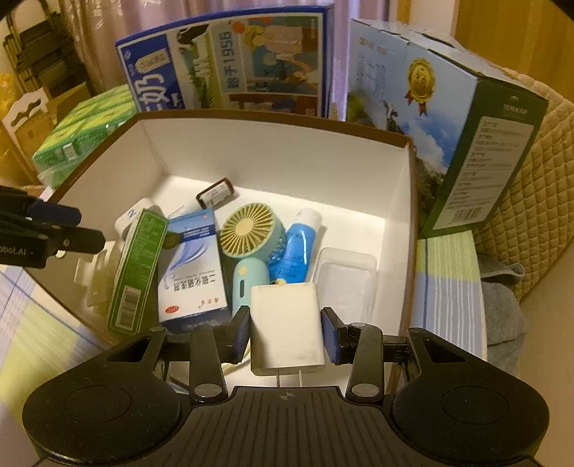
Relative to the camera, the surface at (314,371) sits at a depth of 0.121m.
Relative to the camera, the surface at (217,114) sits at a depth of 0.265m.
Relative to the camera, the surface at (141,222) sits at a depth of 0.217m.
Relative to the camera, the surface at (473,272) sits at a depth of 0.262m.
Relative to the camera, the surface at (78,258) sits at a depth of 0.249m.
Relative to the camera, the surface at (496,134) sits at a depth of 0.171m.
